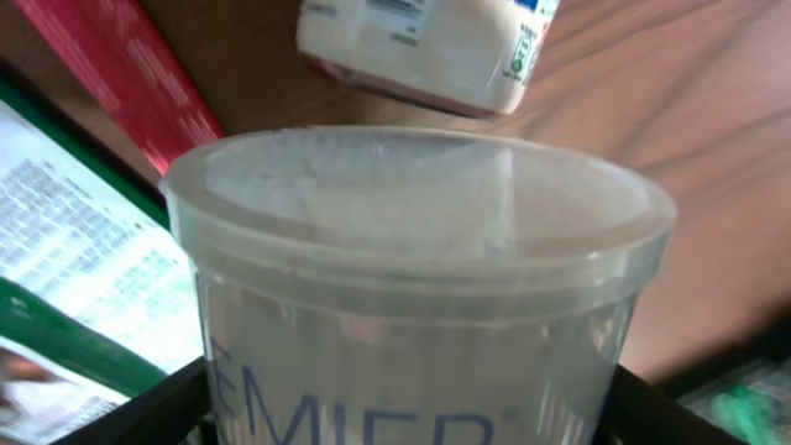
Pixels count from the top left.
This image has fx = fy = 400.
Query: Is the green packet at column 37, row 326 at a distance of less than 80 millimeters from the tips of the gripper fingers? Reply YES or NO.
Result: NO
